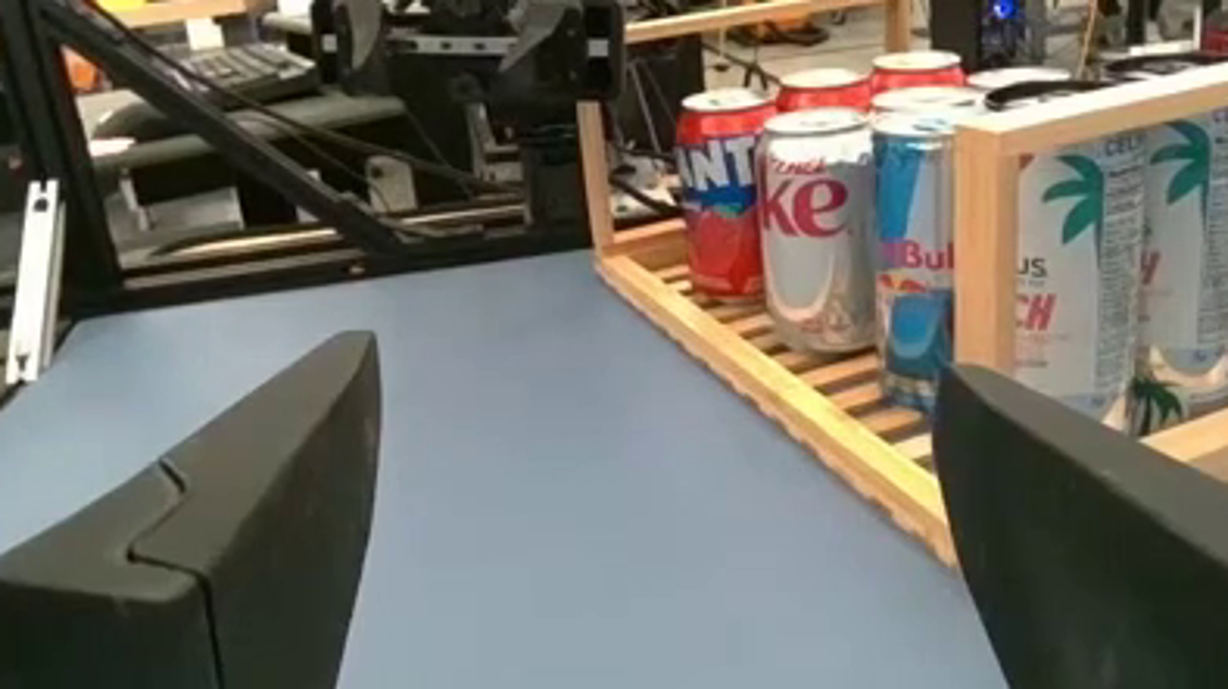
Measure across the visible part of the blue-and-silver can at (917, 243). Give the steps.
Physical span ~ 13.6 cm
Edges: (917, 113), (917, 409)
Apparent span = 409 - 113 = 296 px
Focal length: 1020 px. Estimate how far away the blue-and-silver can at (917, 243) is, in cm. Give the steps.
Distance from the camera = focal length * physical span / apparent span = 1020 * 13.6 / 296 = 46.9 cm
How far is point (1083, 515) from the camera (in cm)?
8.7
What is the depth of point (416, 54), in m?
0.605
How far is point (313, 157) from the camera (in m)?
1.162
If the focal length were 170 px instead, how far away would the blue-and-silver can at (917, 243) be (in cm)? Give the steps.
Distance from the camera = focal length * physical span / apparent span = 170 * 13.6 / 296 = 7.8 cm
